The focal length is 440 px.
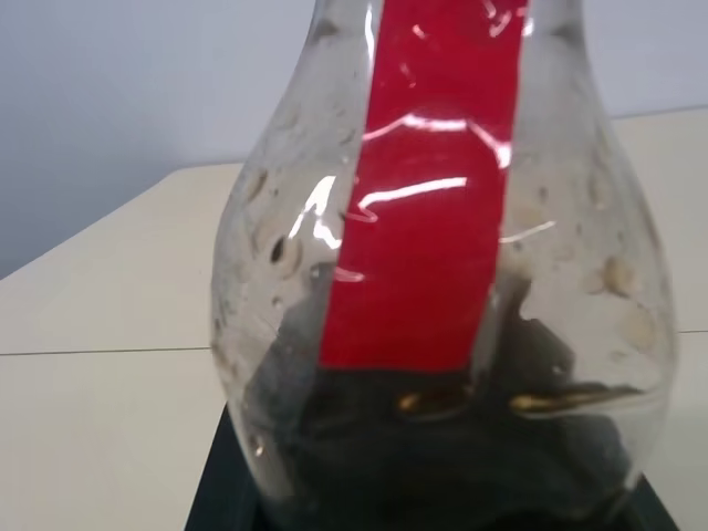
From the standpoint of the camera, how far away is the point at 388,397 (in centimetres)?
9.0

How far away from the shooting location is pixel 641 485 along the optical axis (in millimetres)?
63

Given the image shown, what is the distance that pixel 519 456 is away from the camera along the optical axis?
0.07 m

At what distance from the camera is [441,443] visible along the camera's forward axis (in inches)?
2.68

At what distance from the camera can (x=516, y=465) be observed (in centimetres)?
6.3

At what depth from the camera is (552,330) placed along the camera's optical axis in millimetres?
151

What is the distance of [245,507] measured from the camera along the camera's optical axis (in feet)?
0.19

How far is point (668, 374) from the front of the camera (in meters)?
0.16

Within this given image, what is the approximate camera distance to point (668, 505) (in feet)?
0.41

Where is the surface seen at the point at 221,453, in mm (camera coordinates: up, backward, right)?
(-28, -64, -19)
